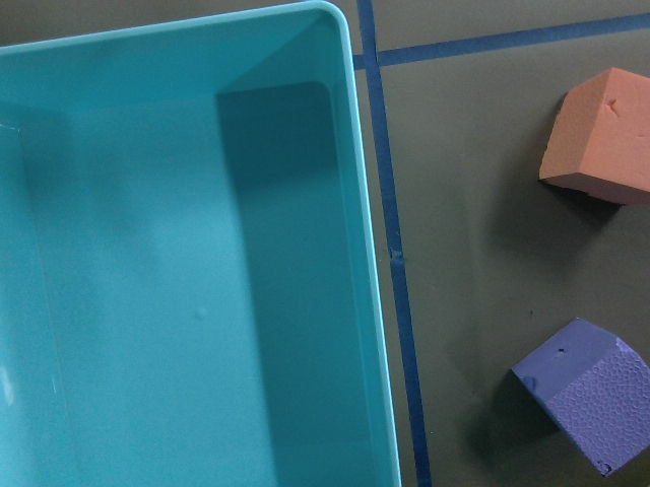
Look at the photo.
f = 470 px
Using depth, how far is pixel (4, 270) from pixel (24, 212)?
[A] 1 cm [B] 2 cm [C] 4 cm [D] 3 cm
C
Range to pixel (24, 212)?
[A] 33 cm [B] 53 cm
A
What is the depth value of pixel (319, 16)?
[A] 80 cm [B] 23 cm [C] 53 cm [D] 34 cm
B
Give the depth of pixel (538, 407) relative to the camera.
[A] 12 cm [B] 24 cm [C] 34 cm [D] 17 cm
C
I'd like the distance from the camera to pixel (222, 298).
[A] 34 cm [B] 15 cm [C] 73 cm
A
